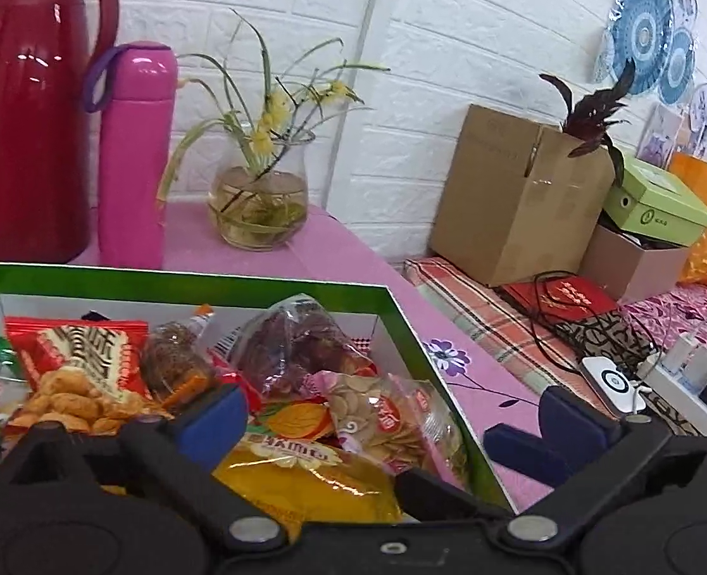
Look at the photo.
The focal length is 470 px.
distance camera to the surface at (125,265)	38.0 cm
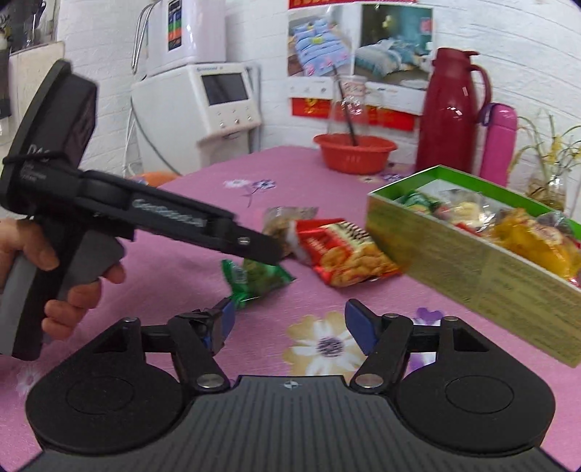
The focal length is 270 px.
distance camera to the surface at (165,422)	3.9 cm
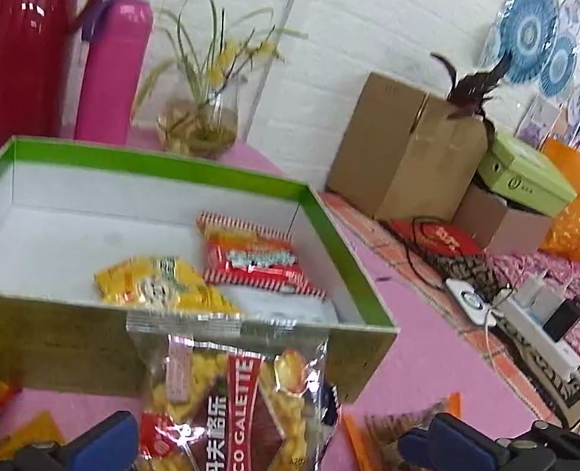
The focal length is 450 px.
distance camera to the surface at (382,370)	32.8 cm
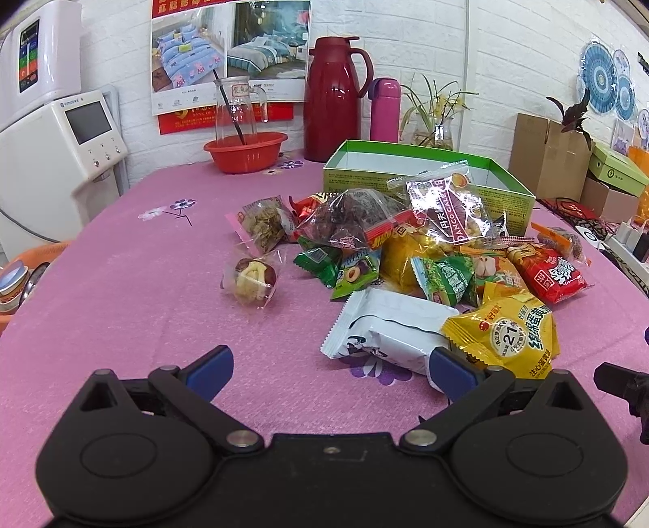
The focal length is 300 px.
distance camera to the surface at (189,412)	6.6 cm
